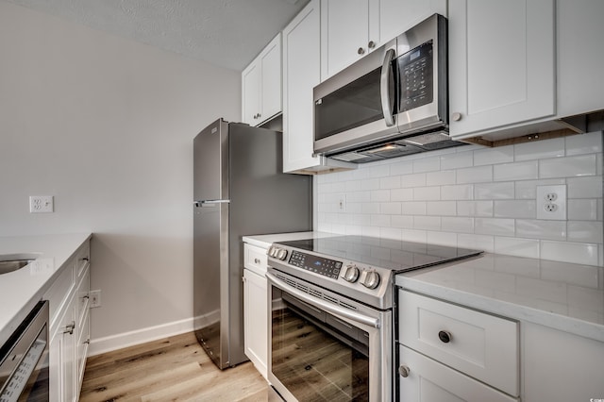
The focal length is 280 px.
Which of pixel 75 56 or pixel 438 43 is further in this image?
pixel 75 56

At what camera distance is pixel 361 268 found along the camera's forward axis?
3.43ft

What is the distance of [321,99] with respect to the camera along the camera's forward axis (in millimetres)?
1718

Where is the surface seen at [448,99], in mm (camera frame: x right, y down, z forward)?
(586, -405, 1135)

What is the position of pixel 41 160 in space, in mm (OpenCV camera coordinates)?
(-1859, -287, 2031)

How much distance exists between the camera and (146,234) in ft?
7.84

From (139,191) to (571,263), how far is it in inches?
107

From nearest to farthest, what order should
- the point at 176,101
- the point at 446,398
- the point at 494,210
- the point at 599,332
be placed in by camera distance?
the point at 599,332, the point at 446,398, the point at 494,210, the point at 176,101

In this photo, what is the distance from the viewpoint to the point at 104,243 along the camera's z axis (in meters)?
2.23

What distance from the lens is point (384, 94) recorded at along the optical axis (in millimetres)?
1245

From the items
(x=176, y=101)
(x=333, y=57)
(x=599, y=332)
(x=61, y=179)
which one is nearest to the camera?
(x=599, y=332)

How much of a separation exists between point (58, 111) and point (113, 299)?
1.49 meters

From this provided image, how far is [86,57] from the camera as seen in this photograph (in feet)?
7.21

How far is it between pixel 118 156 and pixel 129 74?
0.70 meters

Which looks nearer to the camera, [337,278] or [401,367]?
[401,367]

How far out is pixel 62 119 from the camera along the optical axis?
211cm

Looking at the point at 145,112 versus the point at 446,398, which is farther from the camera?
the point at 145,112

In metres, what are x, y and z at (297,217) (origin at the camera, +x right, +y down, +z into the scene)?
(-0.03, 0.13, 2.25)

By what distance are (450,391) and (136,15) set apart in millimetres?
2758

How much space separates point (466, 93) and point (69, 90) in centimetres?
263

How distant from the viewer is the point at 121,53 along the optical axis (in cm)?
232

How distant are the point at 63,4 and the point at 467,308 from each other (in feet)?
9.49

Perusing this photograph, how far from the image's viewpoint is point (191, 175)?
2.56m
